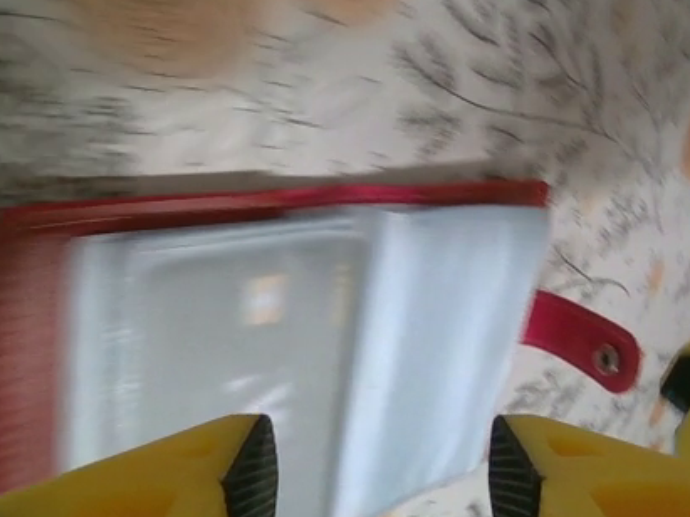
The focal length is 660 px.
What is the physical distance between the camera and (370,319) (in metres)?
0.17

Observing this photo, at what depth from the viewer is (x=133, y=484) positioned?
0.07m

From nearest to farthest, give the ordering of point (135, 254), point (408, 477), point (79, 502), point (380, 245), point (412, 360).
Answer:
point (79, 502) → point (135, 254) → point (380, 245) → point (412, 360) → point (408, 477)

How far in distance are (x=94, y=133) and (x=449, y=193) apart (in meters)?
0.10

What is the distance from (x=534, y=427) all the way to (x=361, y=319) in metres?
0.08

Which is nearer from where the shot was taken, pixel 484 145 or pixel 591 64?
pixel 484 145

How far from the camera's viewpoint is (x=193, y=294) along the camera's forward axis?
0.425ft

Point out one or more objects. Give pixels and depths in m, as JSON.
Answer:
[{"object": "holder", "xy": [22, 338], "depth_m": 0.121}]

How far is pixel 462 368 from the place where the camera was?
20.0cm

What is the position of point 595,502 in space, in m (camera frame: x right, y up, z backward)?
(0.025, -0.025, -0.067)

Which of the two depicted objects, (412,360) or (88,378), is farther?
(412,360)

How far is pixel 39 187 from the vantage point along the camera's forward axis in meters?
0.11

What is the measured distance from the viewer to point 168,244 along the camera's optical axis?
123mm

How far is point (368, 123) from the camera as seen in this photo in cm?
15.6

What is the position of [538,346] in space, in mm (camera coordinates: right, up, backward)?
(67, -30, -227)

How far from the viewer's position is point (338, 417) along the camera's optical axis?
0.553ft

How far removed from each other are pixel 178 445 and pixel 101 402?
0.163ft

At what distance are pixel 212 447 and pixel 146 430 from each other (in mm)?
57
